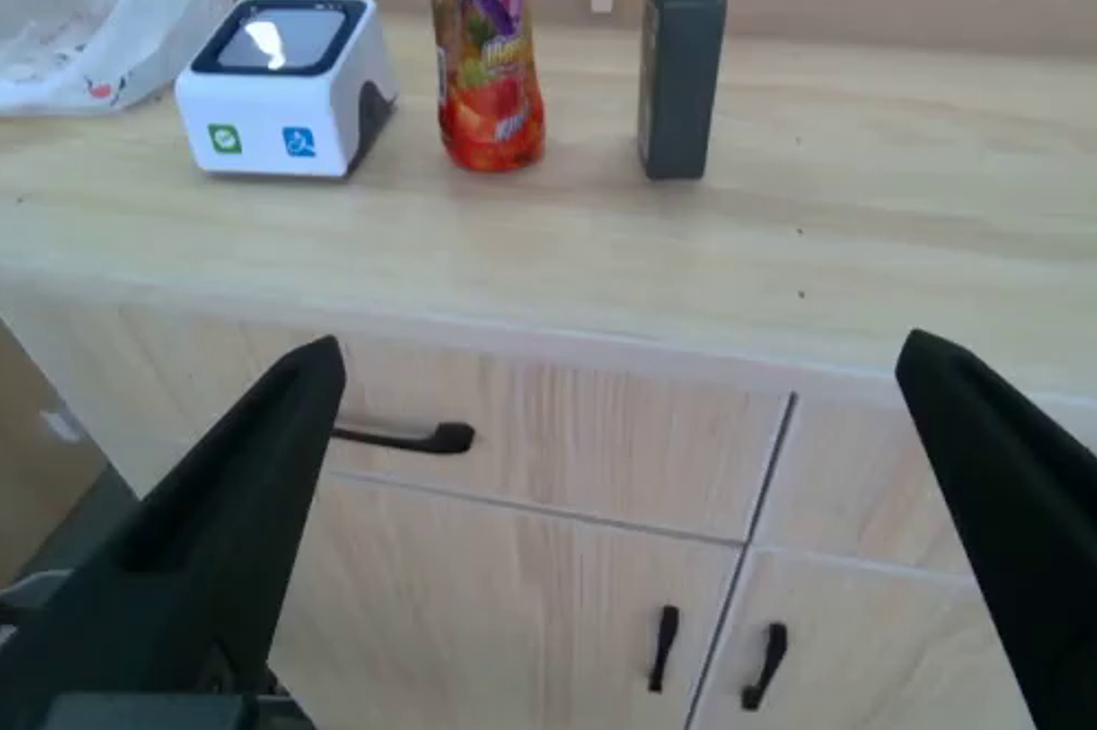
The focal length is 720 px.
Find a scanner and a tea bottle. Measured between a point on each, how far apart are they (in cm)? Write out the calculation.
Scanner: pixel (289, 89), depth ≈ 39.0 cm
Tea bottle: pixel (489, 82), depth ≈ 39.1 cm
Gap in the image plane ≈ 10.9 cm
Depth gap = 39.1 - 39.0 = 0.1 cm
Distance = √(gap in the image plane² + depth gap²) = √(10.9² + 0.1²) = 10.9 cm
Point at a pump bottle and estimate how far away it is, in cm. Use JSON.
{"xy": [680, 84], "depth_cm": 37.9}
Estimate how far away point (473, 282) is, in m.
0.368
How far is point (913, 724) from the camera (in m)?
0.640
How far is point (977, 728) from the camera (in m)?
0.627
